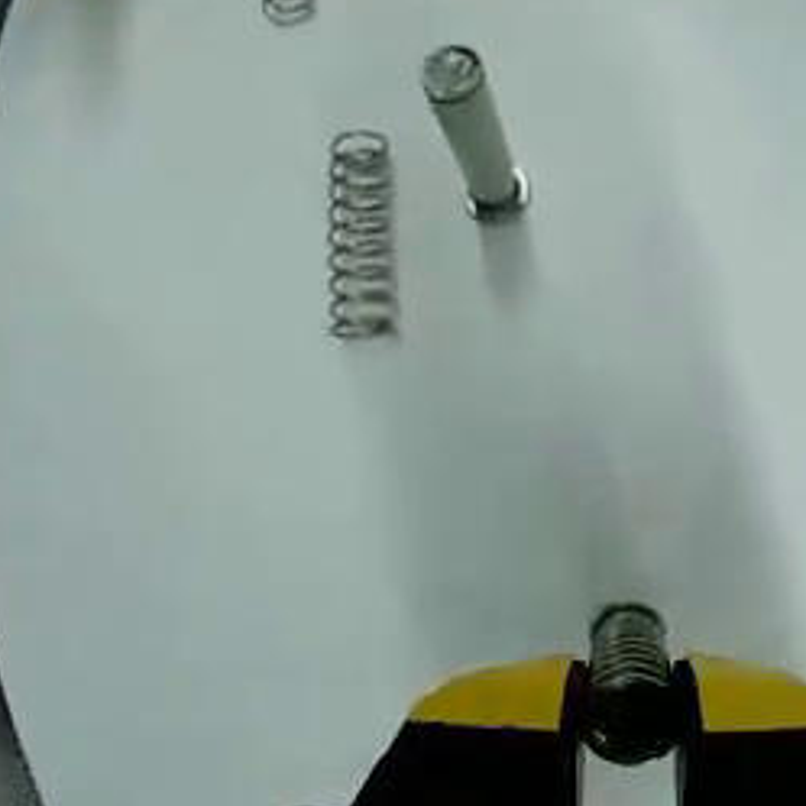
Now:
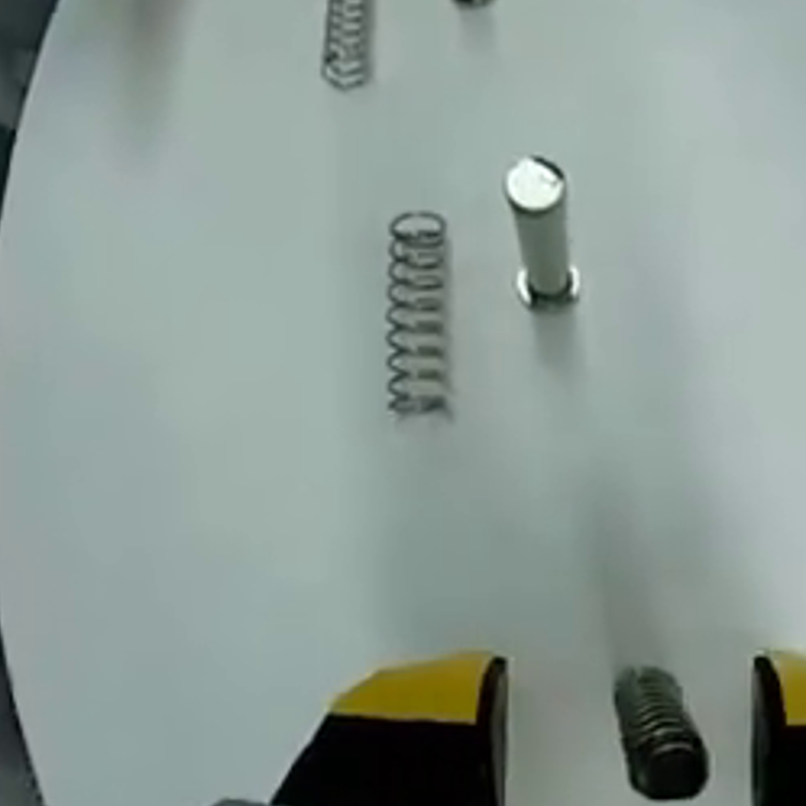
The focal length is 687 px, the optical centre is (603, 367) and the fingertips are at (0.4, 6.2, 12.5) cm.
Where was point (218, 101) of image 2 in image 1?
[167, 54]
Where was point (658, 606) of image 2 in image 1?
[630, 533]
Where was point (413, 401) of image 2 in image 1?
[356, 324]
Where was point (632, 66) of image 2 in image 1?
out of view
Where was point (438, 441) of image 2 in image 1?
[386, 363]
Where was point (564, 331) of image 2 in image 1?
[515, 241]
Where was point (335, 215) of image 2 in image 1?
[278, 146]
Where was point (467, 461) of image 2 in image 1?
[416, 381]
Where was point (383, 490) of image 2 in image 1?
[333, 417]
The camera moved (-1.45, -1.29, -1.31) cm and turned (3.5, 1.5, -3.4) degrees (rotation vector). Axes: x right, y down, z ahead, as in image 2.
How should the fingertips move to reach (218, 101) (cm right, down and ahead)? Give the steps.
Match in image 1: (167, 54)
Lens distortion: too large to triangulate
Depth ≈ 19.8 cm
Right of the camera ≈ -13.3 cm
Down from the camera ≈ -9.2 cm
From the fingertips = (right, down, depth) - fingertips = (-13.3, -9.2, 19.8) - (0.4, 6.2, 12.5) = (-13.7, -15.4, 7.3) cm
Would closing now pinch that exact spot? no
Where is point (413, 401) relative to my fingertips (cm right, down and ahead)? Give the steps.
Match in image 1: (356, 324)
Lens distortion: too large to triangulate
Depth ≈ 17.5 cm
Right of the camera ≈ -5.0 cm
Down from the camera ≈ 0.9 cm
From the fingertips = (right, down, depth) - fingertips = (-5.0, 0.9, 17.5) - (0.4, 6.2, 12.5) = (-5.4, -5.3, 5.0) cm
Would closing now pinch that exact spot? no
